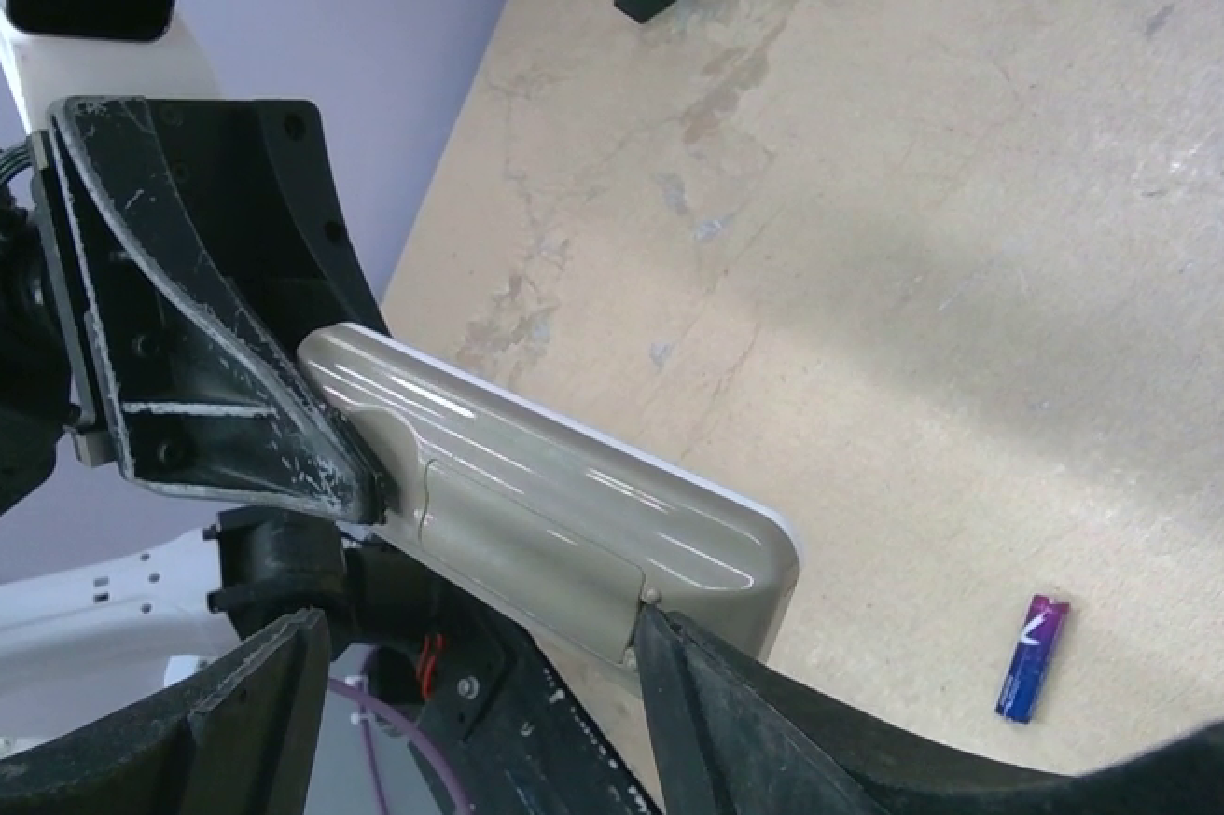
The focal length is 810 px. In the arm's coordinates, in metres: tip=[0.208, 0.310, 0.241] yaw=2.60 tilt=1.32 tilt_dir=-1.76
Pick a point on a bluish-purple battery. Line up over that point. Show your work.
Bluish-purple battery: pixel (1047, 610)
Spot straight below the gripper: (573, 612)
Gap right in the image ~ 0.016 m
Gap up in the image ~ 0.016 m
Image right, in the arm's axes = (cos(yaw), sin(yaw)) = (cos(2.60), sin(2.60)) = (-0.857, 0.516)
Image up, in the arm's axes = (-sin(yaw), cos(yaw)) = (-0.516, -0.857)
Move = gap right * image right + gap up * image up = 0.016 * (-0.857, 0.516) + 0.016 * (-0.516, -0.857) = (-0.022, -0.005) m
Target = tip + move = (0.208, 0.310) + (-0.022, -0.005) = (0.186, 0.305) m
Length of the move = sqrt((-0.022)**2 + (-0.005)**2) = 0.023 m
Lined up before moving (within 0.02 m)? 0.023 >= 0.02, so no
